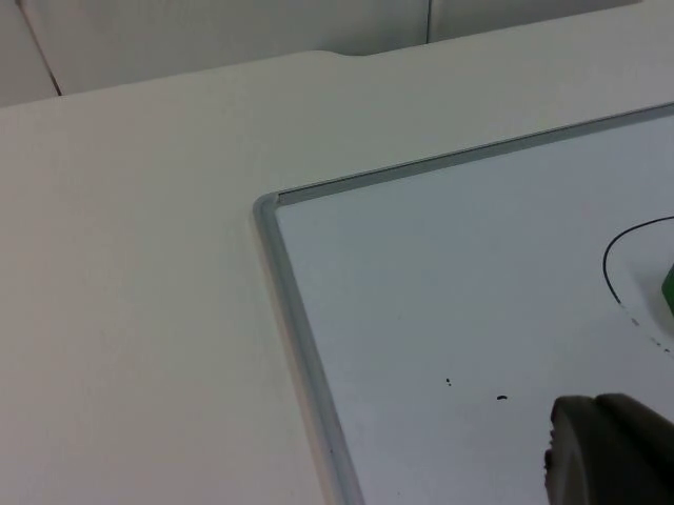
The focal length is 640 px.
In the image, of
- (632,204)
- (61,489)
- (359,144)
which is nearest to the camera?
(61,489)

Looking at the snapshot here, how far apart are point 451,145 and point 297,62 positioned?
19.5cm

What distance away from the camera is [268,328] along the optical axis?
0.452m

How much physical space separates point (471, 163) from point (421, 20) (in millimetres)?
238

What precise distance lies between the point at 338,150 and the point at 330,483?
29.6cm

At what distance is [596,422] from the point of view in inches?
4.11

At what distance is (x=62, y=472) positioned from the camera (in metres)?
0.389

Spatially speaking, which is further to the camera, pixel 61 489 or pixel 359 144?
pixel 359 144

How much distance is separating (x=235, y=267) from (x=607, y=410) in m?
0.400

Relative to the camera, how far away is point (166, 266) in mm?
491

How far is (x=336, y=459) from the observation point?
39.0cm

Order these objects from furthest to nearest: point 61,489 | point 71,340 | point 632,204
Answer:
point 632,204
point 71,340
point 61,489

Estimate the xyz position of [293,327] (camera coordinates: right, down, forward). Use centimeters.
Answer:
(-3.3, 4.5, 45.1)

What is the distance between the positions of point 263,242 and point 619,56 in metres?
0.407

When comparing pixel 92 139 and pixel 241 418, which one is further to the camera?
pixel 92 139

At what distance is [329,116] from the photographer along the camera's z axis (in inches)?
23.66

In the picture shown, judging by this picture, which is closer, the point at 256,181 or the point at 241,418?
the point at 241,418

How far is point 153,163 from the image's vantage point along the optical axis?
0.568m

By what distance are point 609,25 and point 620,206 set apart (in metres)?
0.269

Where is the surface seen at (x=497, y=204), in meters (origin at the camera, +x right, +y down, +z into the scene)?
(0.126, -0.048, 0.520)

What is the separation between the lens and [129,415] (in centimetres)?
41.2

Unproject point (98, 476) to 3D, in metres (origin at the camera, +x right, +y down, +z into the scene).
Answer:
(-0.144, 0.126, 0.387)

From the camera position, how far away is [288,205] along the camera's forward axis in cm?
52.9
